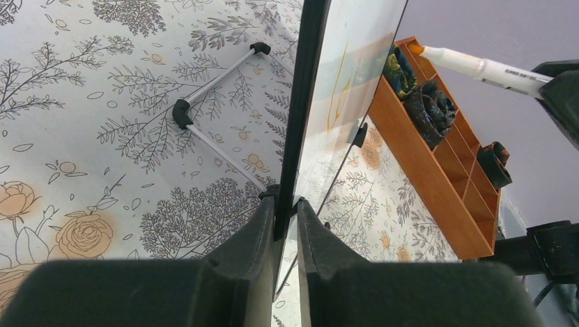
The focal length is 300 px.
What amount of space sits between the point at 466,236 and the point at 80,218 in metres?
0.474

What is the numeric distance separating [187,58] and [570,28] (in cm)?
71.1

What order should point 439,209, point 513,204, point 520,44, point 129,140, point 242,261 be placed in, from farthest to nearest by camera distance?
point 513,204
point 520,44
point 439,209
point 129,140
point 242,261

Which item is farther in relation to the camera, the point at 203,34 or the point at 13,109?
the point at 203,34

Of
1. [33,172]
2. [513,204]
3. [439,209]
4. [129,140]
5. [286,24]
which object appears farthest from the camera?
[513,204]

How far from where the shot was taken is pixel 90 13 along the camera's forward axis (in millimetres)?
229

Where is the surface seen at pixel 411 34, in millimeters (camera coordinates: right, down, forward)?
(287, -304, 701)

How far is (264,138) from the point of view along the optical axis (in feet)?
0.960

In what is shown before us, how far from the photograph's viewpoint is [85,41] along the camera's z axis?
0.713 feet

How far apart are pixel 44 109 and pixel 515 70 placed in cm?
26.1

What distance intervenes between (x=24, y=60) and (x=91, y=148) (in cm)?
6.7

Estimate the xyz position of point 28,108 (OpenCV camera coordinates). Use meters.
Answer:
(-0.156, -0.033, 0.180)

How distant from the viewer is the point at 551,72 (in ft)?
0.472

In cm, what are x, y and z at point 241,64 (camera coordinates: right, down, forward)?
(-5.0, -10.3, 31.3)

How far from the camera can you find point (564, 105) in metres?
0.135

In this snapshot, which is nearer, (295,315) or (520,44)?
(295,315)

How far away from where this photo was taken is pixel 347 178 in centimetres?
35.4

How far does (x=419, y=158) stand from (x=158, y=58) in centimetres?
35.8

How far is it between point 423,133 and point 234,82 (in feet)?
0.906

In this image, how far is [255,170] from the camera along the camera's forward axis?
27.0cm

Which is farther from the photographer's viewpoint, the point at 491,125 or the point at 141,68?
the point at 491,125

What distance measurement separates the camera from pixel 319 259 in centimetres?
7.5

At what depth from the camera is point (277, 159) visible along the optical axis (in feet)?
0.960
